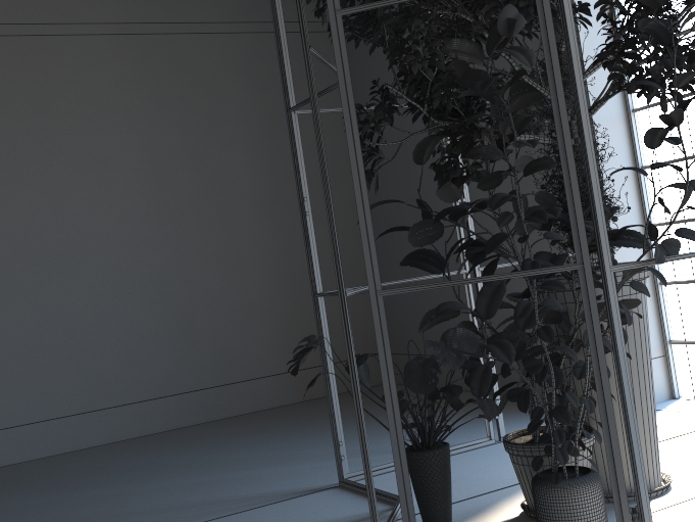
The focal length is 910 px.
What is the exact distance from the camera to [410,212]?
8740mm

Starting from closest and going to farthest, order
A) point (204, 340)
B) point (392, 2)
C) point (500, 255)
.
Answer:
1. point (392, 2)
2. point (500, 255)
3. point (204, 340)

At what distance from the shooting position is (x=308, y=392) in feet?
30.0

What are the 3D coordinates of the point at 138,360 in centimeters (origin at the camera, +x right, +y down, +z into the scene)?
(-194, 91, 836)

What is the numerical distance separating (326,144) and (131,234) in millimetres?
2281

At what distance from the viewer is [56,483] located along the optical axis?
21.9 ft

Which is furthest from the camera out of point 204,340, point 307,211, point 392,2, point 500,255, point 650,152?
point 204,340

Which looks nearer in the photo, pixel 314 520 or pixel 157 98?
pixel 314 520

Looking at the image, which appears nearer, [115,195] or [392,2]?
[392,2]

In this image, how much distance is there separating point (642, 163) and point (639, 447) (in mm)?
3703

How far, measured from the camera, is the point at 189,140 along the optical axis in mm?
8741

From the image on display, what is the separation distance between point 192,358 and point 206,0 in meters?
3.53

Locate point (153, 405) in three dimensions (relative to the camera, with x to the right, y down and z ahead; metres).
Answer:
(-1.80, 1.33, 8.40)

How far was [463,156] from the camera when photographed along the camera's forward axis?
4081 millimetres

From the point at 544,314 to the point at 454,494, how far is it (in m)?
1.31

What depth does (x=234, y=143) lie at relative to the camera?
8956 millimetres

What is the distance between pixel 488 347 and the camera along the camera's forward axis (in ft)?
11.0

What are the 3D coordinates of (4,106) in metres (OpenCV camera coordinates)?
(-3.06, -1.37, 7.96)

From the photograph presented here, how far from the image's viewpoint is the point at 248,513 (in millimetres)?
5074

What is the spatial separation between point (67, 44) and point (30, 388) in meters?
3.15

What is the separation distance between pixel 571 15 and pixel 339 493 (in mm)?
3051

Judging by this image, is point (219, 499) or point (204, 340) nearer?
point (219, 499)

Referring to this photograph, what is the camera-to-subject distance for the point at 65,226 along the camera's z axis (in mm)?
8142
